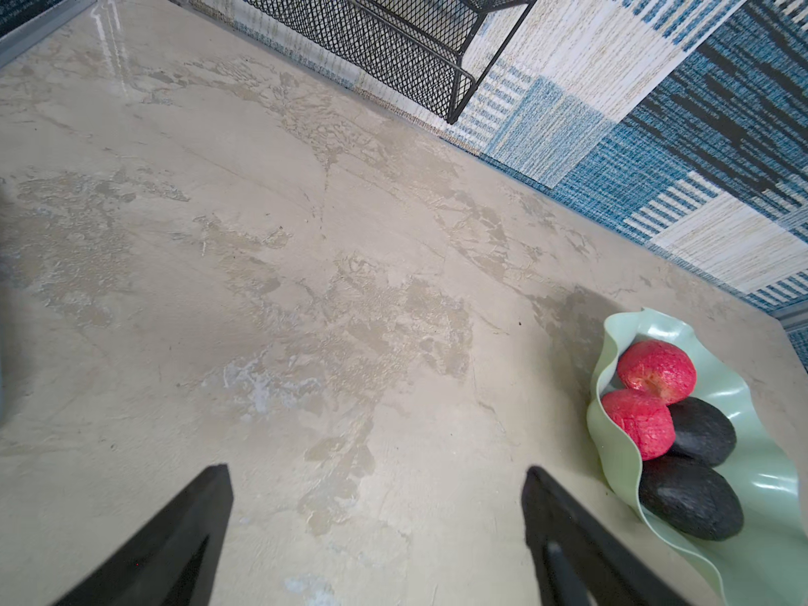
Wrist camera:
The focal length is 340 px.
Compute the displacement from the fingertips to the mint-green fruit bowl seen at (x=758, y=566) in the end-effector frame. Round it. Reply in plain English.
32 cm right, 22 cm down and 9 cm forward in the hand's frame.
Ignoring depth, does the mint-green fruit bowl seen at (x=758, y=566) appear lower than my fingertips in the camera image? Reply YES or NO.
YES.
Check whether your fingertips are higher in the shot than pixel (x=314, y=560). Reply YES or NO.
YES.
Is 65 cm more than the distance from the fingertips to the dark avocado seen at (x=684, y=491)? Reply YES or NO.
YES
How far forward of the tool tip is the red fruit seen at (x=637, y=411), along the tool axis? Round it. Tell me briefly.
Estimated 16 cm.
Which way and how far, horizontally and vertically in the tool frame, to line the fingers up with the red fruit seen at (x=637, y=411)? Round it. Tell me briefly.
You'd move 23 cm right and 13 cm down.
